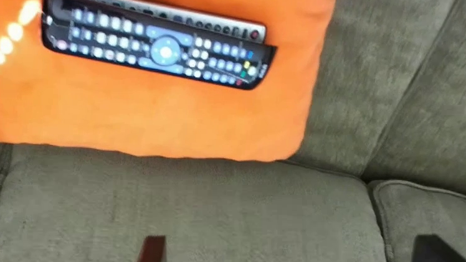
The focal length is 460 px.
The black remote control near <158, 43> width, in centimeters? approx. 4 cm
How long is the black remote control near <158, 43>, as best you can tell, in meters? approx. 0.20 m
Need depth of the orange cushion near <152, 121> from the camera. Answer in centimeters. approx. 48 cm
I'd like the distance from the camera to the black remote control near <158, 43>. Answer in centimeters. approx. 39 cm
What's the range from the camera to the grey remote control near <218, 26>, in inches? approx. 16 in
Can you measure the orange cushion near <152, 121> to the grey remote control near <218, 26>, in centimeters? approx. 12 cm
